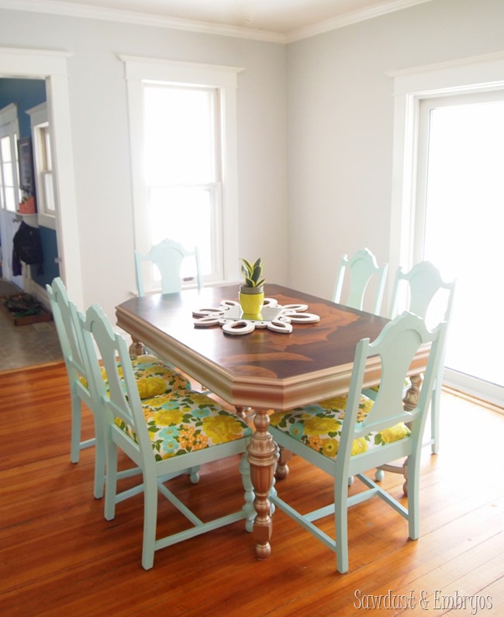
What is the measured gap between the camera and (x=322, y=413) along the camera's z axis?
2.36 m

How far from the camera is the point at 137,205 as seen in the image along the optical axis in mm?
4500

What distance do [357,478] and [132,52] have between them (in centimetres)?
331

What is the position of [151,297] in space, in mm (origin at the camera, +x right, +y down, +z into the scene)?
(-571, -62, 3361)

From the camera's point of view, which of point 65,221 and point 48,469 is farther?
point 65,221

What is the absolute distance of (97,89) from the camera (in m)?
4.20

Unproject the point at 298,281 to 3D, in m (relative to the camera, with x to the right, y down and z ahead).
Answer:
(0.42, -0.24, 5.25)

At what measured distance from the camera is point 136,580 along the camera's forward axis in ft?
7.09

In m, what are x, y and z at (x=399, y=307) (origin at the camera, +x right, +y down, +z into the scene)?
(1.04, -0.01, 4.15)

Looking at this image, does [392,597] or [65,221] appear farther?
[65,221]

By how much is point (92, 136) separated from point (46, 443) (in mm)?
2223

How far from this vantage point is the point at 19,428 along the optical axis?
3430 millimetres

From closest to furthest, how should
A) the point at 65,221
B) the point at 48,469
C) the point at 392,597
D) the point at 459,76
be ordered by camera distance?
1. the point at 392,597
2. the point at 48,469
3. the point at 459,76
4. the point at 65,221

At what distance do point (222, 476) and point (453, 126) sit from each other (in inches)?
104

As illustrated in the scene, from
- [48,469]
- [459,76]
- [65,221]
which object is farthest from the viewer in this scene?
[65,221]

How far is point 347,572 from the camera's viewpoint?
219 centimetres

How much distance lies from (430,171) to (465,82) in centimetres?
66

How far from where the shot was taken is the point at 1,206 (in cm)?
787

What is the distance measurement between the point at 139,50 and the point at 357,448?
3408 millimetres

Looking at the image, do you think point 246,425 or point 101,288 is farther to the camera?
point 101,288

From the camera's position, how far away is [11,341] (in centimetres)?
516

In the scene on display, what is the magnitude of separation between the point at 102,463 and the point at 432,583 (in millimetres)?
1447

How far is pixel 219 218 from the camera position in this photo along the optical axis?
4.94 meters
